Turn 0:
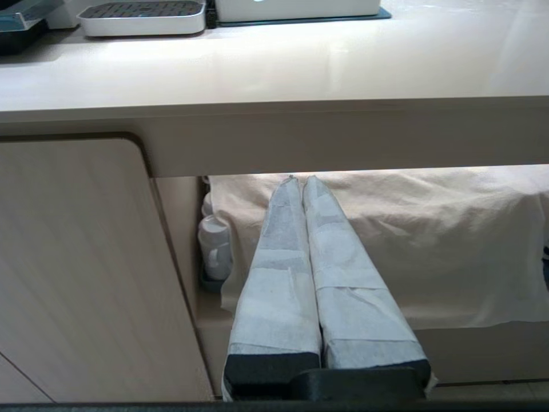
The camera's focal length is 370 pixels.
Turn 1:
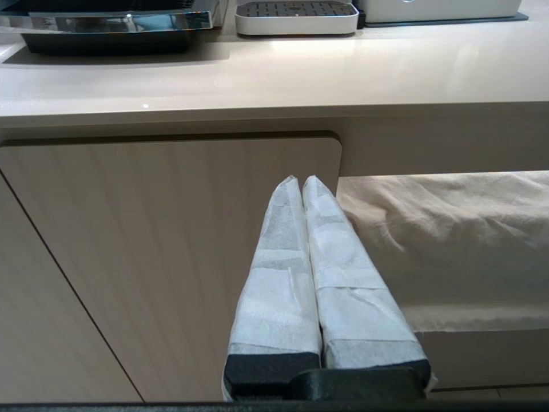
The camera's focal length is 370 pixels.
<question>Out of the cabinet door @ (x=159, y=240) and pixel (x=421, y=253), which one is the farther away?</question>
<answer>Pixel (x=421, y=253)</answer>
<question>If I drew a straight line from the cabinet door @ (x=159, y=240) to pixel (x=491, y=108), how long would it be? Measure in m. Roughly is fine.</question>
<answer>0.45 meters</answer>
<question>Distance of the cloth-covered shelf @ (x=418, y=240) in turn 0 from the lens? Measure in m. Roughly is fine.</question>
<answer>0.74 meters</answer>
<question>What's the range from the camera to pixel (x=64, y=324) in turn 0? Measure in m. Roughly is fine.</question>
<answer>0.69 meters</answer>
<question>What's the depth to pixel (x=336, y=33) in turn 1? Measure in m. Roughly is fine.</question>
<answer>0.57 meters</answer>
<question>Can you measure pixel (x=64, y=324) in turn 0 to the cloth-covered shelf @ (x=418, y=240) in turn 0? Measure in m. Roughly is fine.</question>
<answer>0.71 meters</answer>
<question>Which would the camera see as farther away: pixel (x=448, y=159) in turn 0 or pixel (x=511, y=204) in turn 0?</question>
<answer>Pixel (x=511, y=204) in turn 0</answer>
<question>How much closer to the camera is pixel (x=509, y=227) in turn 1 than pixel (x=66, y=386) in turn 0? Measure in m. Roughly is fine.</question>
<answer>0.14 meters</answer>
